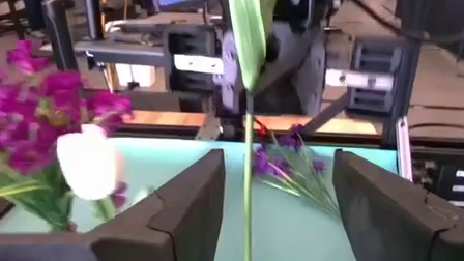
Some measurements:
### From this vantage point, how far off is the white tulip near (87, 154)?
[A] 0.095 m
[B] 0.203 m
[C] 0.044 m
B

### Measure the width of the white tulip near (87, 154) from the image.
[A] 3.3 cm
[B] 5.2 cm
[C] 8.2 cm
A

